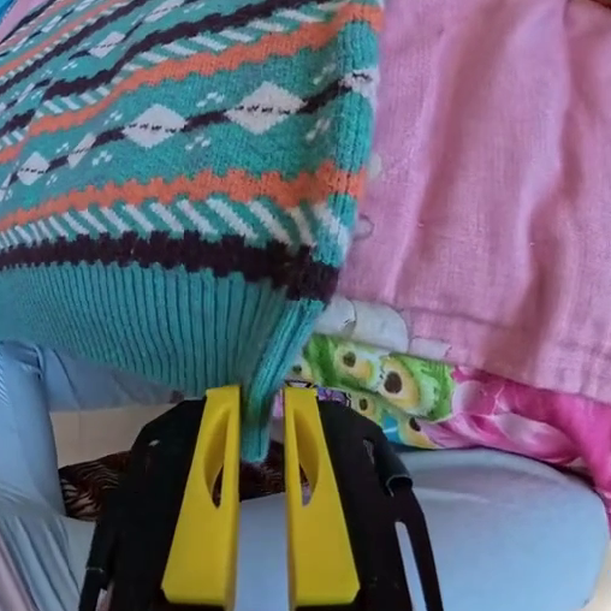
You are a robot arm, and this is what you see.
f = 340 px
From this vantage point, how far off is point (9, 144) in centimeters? Approximately 28.0 centimeters.
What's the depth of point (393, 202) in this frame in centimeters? Approximately 18.0 centimeters.
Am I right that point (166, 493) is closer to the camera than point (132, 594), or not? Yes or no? No.
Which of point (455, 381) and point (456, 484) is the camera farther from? Point (456, 484).
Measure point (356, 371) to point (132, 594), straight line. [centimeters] Approximately 16.7 centimeters.
